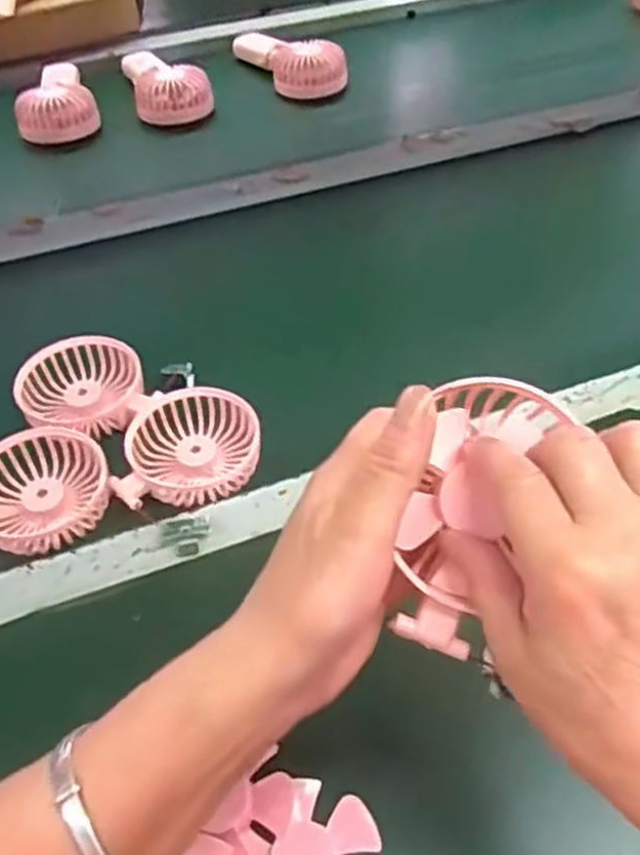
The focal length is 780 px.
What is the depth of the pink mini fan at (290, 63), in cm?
98.2
